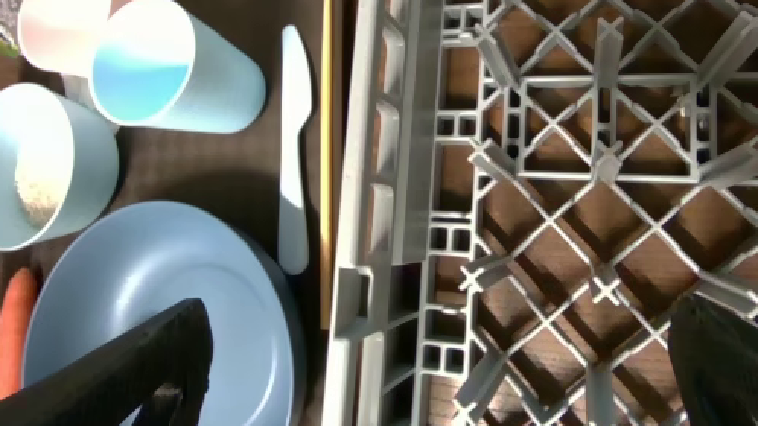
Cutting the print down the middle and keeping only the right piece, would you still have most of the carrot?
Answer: no
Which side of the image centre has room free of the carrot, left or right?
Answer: right
